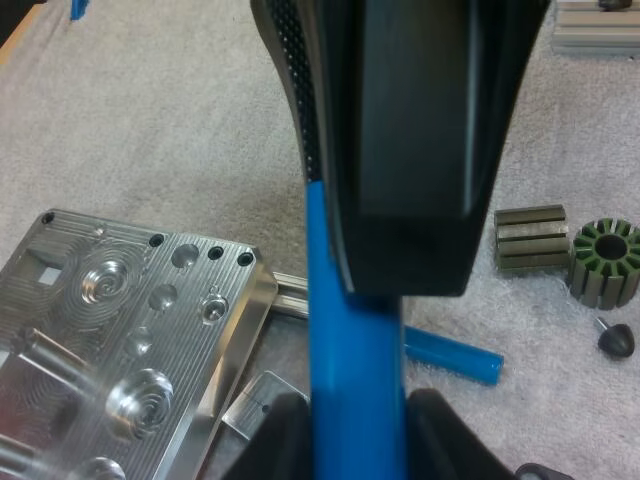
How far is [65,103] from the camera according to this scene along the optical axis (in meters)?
0.604

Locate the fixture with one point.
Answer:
[131, 331]

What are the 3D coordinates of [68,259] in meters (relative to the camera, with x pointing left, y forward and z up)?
(0.178, 0.413, -0.005)

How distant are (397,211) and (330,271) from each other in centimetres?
1.4

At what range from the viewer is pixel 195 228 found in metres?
0.479

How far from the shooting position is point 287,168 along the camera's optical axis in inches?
19.33

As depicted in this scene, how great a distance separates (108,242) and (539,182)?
0.299 metres

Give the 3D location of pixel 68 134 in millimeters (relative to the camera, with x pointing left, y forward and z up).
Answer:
(248, 577, 110)

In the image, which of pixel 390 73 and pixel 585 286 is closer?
pixel 390 73

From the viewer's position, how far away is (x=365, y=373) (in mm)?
93

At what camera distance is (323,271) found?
96 mm

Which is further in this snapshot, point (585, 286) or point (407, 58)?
point (585, 286)

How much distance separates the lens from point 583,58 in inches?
18.87

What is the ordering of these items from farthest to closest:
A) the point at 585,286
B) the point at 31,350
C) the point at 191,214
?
the point at 191,214
the point at 585,286
the point at 31,350

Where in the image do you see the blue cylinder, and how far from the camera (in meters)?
(355, 391), 0.093 meters

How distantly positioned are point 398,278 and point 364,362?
16 mm

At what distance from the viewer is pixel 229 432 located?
0.381m

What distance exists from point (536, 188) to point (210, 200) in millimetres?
249

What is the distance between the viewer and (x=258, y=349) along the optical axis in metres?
0.408
